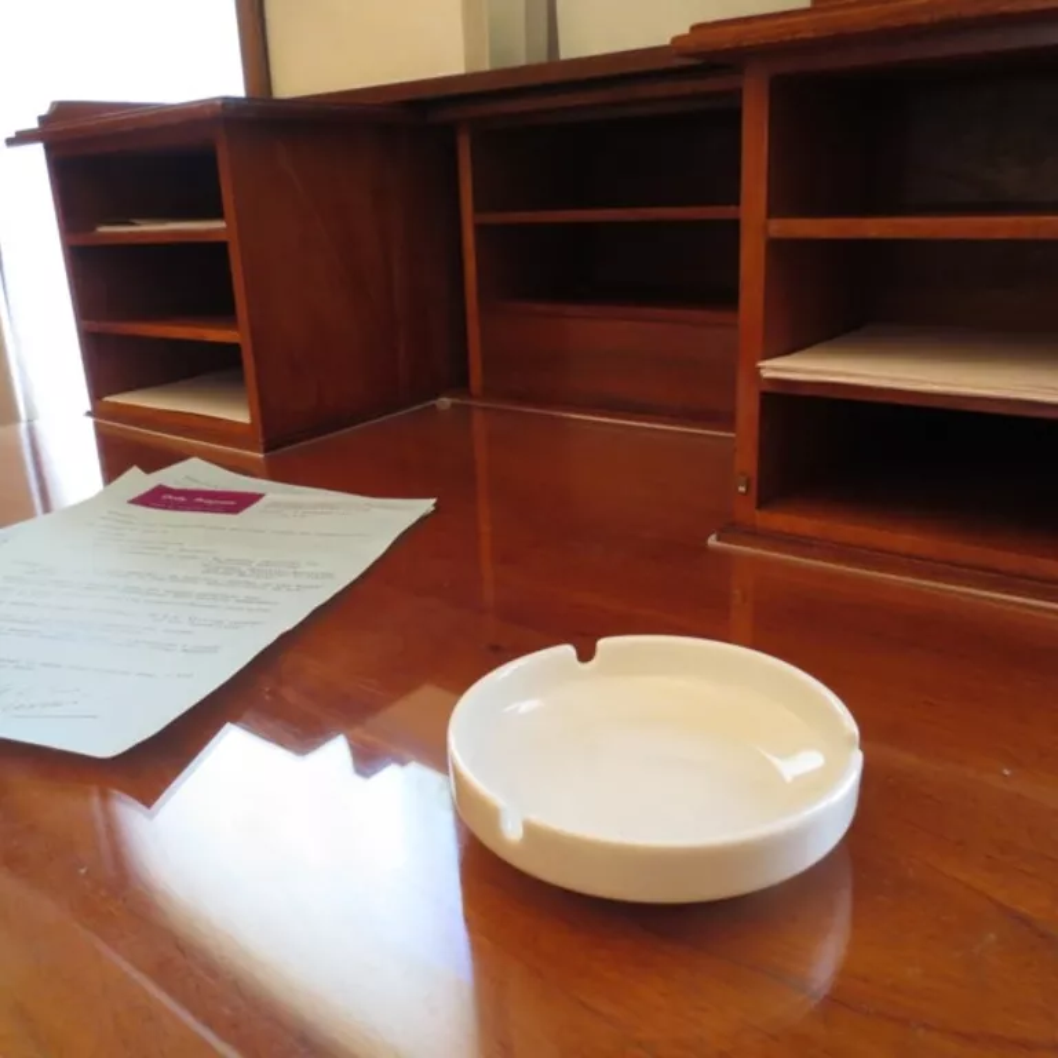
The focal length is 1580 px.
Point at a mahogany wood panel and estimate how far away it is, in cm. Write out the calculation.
Location: (754, 284)
Endpoints: (745, 524), (758, 69)
Apparent span = sqrt((758 - 745)^2 + (524 - 69)^2) = 455 px
Actual span: about 30.8 cm
Distance from the camera = focal length * actual span / apparent span = 1580 * 30.8 / 455 = 107.0 cm
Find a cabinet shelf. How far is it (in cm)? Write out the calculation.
Location: (613, 214)
Endpoints: (475, 219), (737, 211)
Apparent span = sqrt((737 - 475)^2 + (219 - 211)^2) = 262 px
Actual span: about 22.6 cm
Distance from the camera = focal length * actual span / apparent span = 1580 * 22.6 / 262 = 136.3 cm
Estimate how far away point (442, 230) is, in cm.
156.8
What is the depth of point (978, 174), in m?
1.330
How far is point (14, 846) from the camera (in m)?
0.829
